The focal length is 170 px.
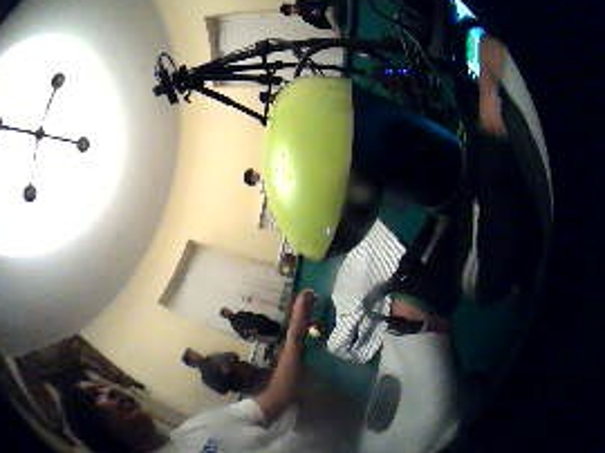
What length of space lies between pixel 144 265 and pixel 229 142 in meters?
3.55

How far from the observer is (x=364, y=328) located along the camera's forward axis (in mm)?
313

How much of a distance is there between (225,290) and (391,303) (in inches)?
140.01

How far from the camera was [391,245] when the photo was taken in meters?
0.33

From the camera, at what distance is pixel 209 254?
11.747 ft

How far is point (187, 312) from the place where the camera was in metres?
2.64

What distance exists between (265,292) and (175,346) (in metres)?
2.00

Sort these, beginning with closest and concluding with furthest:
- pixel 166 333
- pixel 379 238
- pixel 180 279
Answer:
pixel 379 238 < pixel 166 333 < pixel 180 279

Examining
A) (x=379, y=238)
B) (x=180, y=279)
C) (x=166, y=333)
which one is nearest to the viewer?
(x=379, y=238)

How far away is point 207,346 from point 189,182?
11.625ft

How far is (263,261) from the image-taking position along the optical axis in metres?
3.79

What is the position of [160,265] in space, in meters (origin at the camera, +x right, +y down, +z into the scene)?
(-3.023, 0.959, 2.921)

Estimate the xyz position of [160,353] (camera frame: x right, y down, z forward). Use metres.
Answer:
(-2.184, 2.281, 1.876)

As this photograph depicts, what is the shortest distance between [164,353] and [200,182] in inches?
143.42

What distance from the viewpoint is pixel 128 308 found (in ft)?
6.88

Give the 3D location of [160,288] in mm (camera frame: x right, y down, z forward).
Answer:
(-2758, 1357, 2632)

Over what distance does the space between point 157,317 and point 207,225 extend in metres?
2.26

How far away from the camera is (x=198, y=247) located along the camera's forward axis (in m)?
3.60

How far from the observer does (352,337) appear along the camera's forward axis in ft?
1.11

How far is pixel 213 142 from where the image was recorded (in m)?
3.37

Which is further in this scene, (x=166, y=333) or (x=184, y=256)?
(x=184, y=256)

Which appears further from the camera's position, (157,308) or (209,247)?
(209,247)
